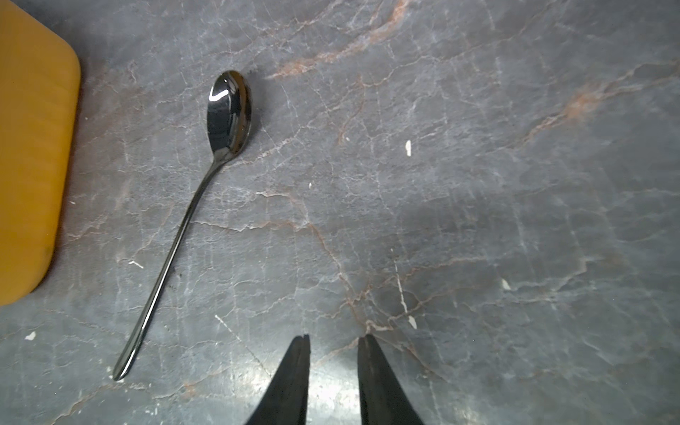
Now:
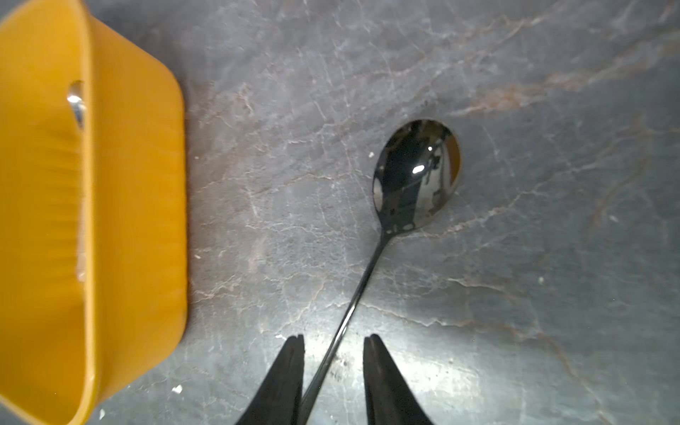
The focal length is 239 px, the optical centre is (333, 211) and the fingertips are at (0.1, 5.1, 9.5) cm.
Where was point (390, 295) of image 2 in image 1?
[217, 212]
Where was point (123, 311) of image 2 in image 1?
out of view
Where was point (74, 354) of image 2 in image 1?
out of view
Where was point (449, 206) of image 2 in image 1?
[259, 140]
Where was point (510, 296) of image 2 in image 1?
[292, 199]
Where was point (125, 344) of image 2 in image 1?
out of view
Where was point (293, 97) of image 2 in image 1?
[166, 69]
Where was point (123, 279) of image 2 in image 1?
out of view
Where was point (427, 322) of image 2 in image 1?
[241, 228]
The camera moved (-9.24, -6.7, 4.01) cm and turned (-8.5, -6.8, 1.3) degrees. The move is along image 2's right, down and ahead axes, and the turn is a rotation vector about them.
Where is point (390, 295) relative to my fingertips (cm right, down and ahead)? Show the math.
In image 1: (217, 212)
Lens distortion: small
Corrected for the turn = (217, 212) rotated by (8.5, 6.8, -1.3) degrees = (249, 179)
Parallax in x = 249 - 390 = -141 px
Pixels from centre = 249 - 333 = -84 px
Depth = (focal length * move right - pixels from centre * move ahead) / parallax = (239 * (-9.24) - (-84) * 4.01) / (-141) = (-2208.36 - (-336.84)) / (-141) = -1871.52 / (-141) = 13.3 cm
Right of the camera ~ 3.1 cm
Down from the camera ~ 4.4 cm
From the fingertips = (right, down, depth) - fingertips = (3.1, 4.4, 13.3) - (0.1, 5.1, 9.5) = (3.0, -0.7, 3.8) cm
Between the fingers? no
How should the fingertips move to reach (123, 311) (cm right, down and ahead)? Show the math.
In image 1: out of view, so can't triangulate
Depth ~ 13.6 cm
Right of the camera ~ -12.0 cm
Down from the camera ~ 5.3 cm
From the fingertips = (right, down, depth) - fingertips = (-12.0, 5.3, 13.6) - (0.1, 5.1, 9.5) = (-12.1, 0.2, 4.1) cm
Between the fingers? no
